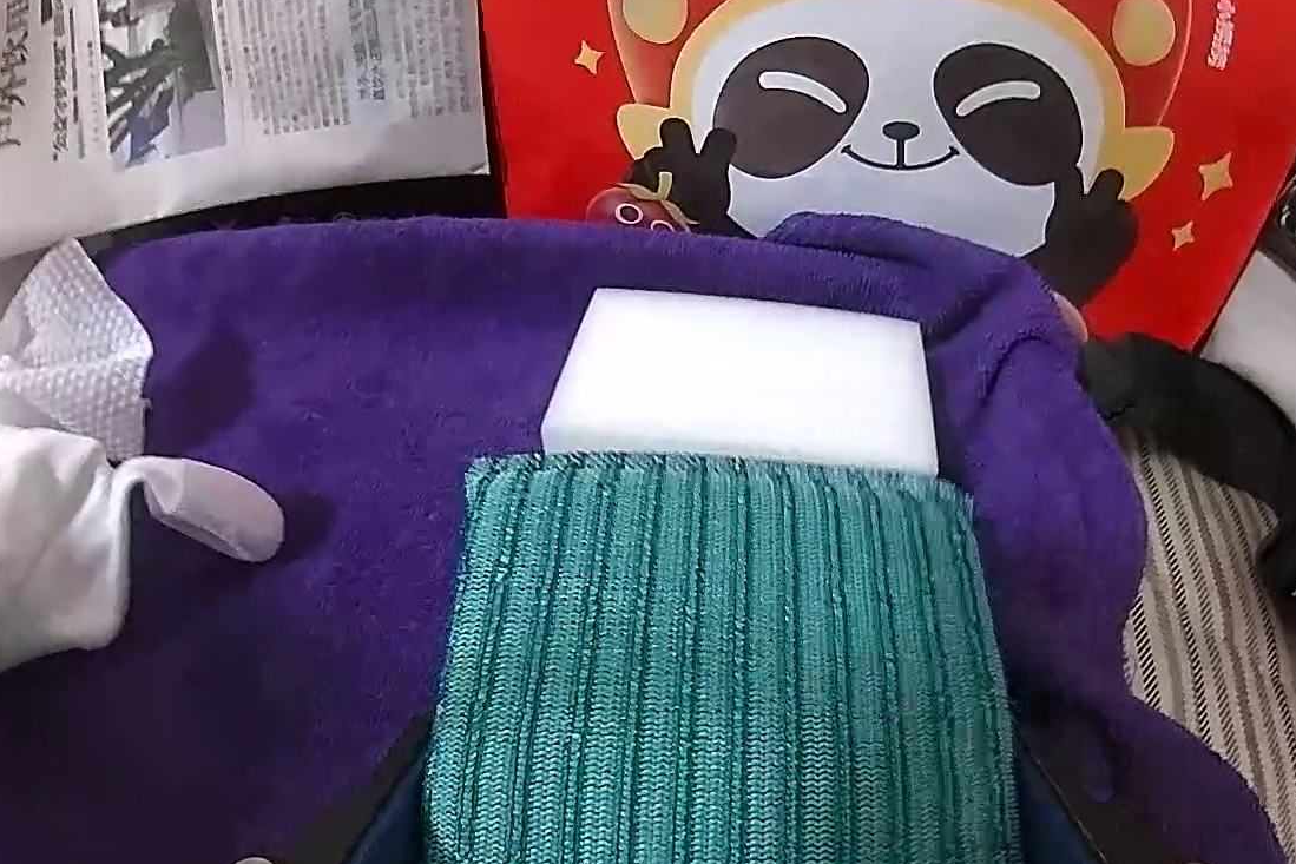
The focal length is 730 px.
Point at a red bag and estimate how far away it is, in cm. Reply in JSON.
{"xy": [1047, 7], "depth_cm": 12.5}
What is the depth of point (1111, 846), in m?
0.074
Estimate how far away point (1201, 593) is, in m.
0.166
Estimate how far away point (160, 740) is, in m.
0.124
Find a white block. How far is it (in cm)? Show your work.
Position in the image: (660, 369)
Opposite edges: (562, 369), (928, 392)
Apparent size = sqrt((928 - 562)^2 + (392 - 369)^2) = 367 px
Physical size: about 7.9 cm
Distance = focal length * physical size / apparent size = 730 * 7.9 / 367 = 15.7 cm
